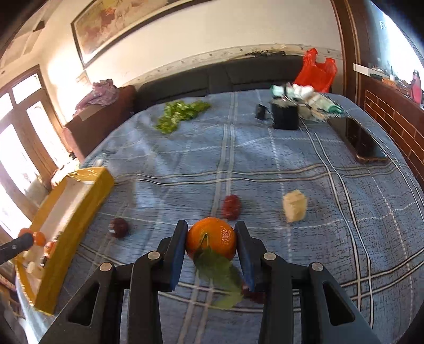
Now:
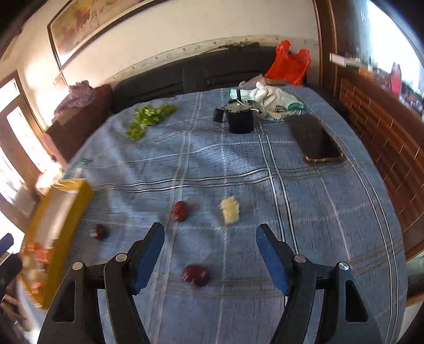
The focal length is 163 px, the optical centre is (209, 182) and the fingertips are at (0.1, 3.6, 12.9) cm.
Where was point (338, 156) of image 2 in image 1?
[384, 157]
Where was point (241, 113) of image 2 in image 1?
[290, 108]
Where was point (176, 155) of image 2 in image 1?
[218, 147]
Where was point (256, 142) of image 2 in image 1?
[307, 139]
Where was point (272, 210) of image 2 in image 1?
[336, 208]
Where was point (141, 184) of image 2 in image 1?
[177, 176]
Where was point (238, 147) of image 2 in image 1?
[289, 142]
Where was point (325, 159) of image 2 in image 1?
[374, 159]
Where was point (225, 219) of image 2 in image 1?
[288, 217]
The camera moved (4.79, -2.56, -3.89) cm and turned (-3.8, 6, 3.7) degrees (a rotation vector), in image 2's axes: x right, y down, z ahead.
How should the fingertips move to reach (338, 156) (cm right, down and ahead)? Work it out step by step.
Match in image 1: (384, 157)
Lens distortion: too large to triangulate
Depth ≈ 20.7 cm
Right of the camera ≈ 21.7 cm
Down from the camera ≈ -4.5 cm
From the fingertips = (right, down, depth) − fingertips = (21.7, -4.5, 20.7) − (0.1, 3.6, 12.9) = (21.6, -8.1, 7.8) cm
Would the fingertips close on that exact spot? no
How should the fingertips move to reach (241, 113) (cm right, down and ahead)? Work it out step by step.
Match in image 1: (290, 108)
Lens distortion: too large to triangulate
Depth ≈ 29.1 cm
Right of the camera ≈ 6.2 cm
Down from the camera ≈ -13.5 cm
From the fingertips = (right, down, depth) − fingertips = (6.2, -13.5, 29.1) − (0.1, 3.6, 12.9) = (6.1, -17.1, 16.2) cm
Would the fingertips close on that exact spot? no
